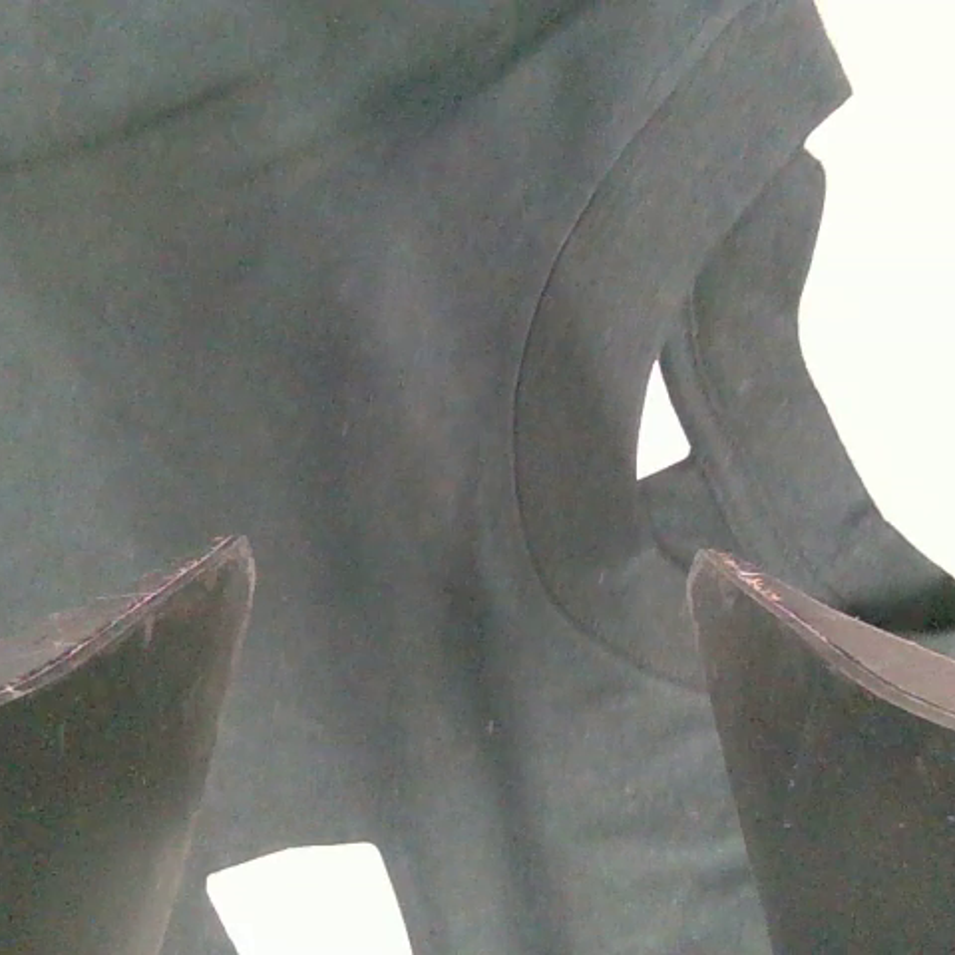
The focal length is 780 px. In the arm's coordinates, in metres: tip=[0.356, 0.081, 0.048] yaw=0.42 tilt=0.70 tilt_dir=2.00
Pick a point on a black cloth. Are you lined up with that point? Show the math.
Black cloth: pixel (329, 279)
Where the gripper would land if it went straight down: (469, 528)
Gap right in the image ≈ -0.031 m
Gap up in the image ≈ 0.056 m
Image right, in the arm's axes = (cos(yaw), sin(yaw)) = (cos(0.42), sin(0.42)) = (0.913, 0.408)
Image up, in the arm's axes = (-sin(yaw), cos(yaw)) = (-0.408, 0.913)
Move = gap right × image right + gap up × image up = -0.031 × (0.913, 0.408) + 0.056 × (-0.408, 0.913) = (-0.051, 0.038) m
Goal = tip + move = (0.356, 0.081) + (-0.051, 0.038) = (0.305, 0.119) m
Length of the move = √((-0.051)² + 0.038²) = 0.064 m
Lined up (within 0.02 m)? 0.064 ≥ 0.02, so no
